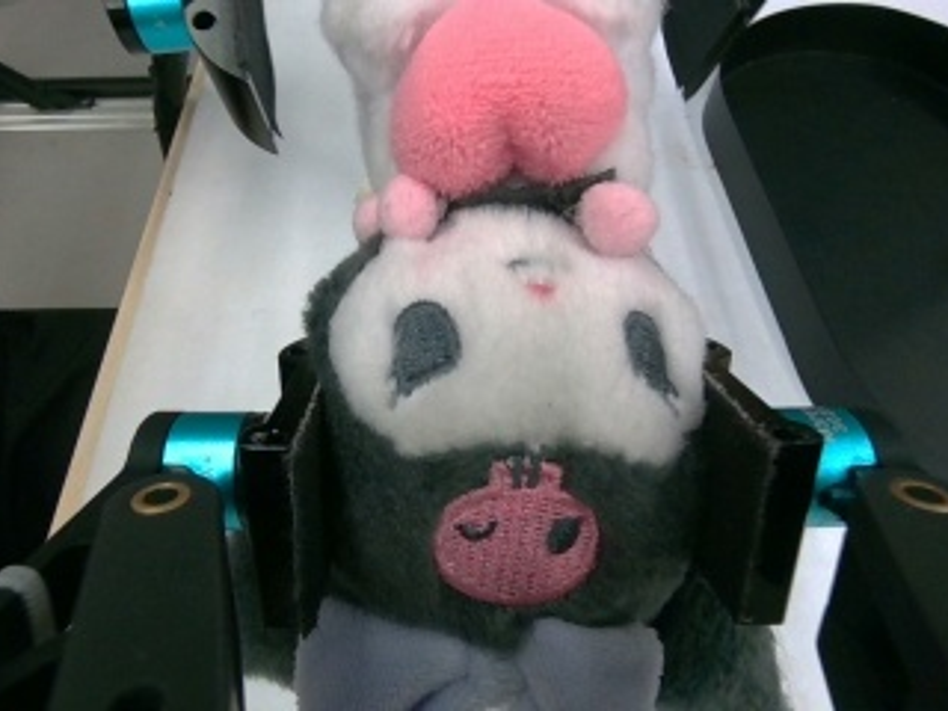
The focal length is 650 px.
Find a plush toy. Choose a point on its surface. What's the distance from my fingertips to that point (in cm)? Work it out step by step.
Where the fingertips would meet: pixel (480, 392), depth ≈ 11.2 cm
Plush toy: pixel (502, 493), depth ≈ 6.1 cm
Ahead = object depth - fingertip depth = 6.1 - 11.2 = -5.1 cm
Right of the fingertips ≈ -0.2 cm
Down from the fingertips ≈ 0.7 cm
Distance = √(ahead² + right² + down²) = √((-5.1)² + (-0.2)² + 0.7²) = 5.2 cm
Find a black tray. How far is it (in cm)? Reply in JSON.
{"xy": [881, 125], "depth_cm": 35.4}
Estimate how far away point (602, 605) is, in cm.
6.5
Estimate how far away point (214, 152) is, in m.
0.37
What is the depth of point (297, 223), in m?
0.34
